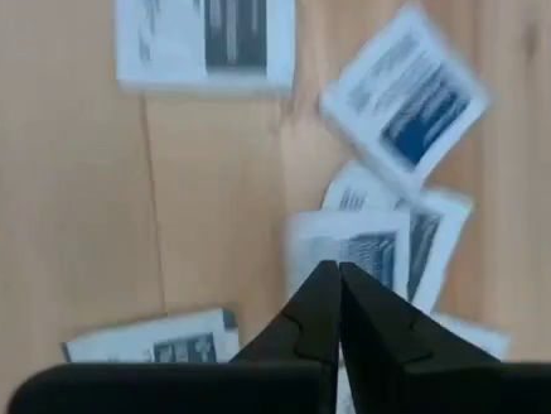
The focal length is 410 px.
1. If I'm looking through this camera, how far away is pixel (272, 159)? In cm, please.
roughly 13.9 centimetres
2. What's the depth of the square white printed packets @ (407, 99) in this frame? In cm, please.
roughly 14.6 centimetres
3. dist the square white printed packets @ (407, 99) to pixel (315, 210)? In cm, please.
roughly 5.2 centimetres
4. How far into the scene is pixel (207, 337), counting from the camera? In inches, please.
roughly 5.6 inches
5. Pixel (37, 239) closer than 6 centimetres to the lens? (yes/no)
no
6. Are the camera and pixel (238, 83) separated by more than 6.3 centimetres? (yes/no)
yes
